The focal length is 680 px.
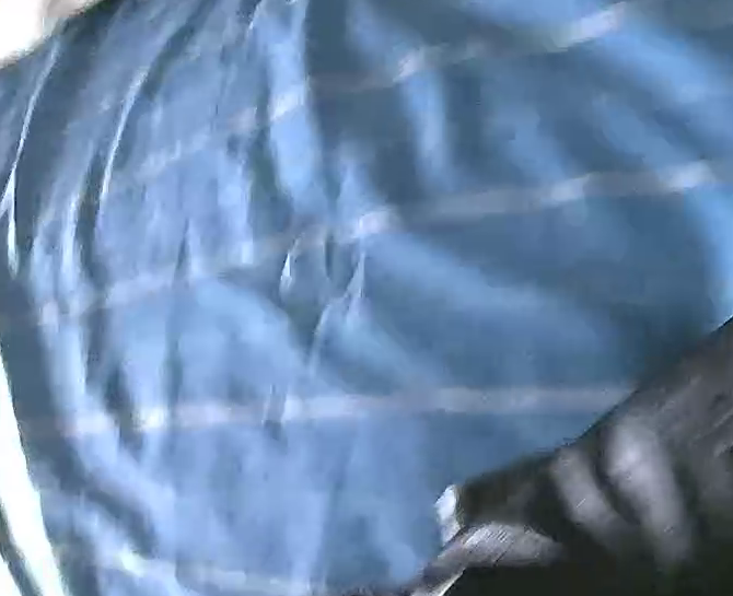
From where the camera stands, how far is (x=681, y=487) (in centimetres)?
14.1

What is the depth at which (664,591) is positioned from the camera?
134 millimetres

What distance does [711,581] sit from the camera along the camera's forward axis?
13.1 centimetres

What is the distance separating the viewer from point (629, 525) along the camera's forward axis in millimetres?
143

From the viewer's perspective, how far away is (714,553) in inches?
5.24

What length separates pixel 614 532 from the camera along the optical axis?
143 mm
